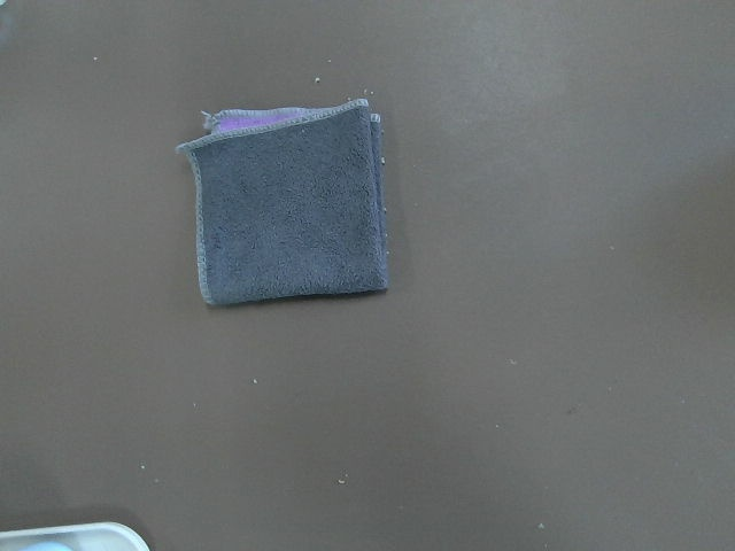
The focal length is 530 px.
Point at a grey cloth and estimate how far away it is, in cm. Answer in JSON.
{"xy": [292, 215], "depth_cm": 34.9}
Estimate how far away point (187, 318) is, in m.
0.361
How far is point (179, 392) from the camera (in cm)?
35.7
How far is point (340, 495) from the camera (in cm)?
33.4
